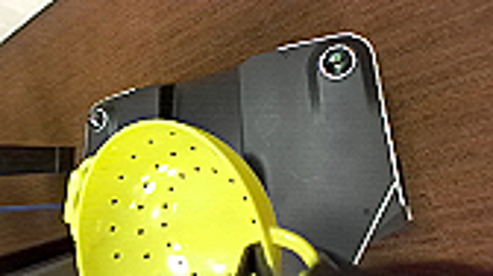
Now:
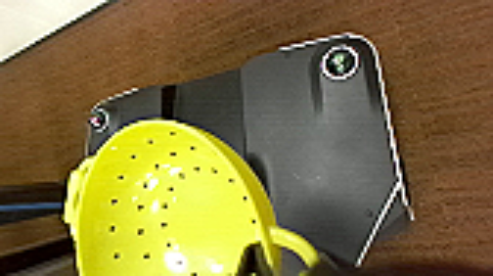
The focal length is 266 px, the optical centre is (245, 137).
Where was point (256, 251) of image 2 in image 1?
on the gripper
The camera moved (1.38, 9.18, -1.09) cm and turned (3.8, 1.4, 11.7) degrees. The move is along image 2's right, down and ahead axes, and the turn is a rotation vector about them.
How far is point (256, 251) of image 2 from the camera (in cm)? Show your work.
Same point in image 1: it moves with the camera, so can't triangulate
Depth by eye ≈ 12.9 cm
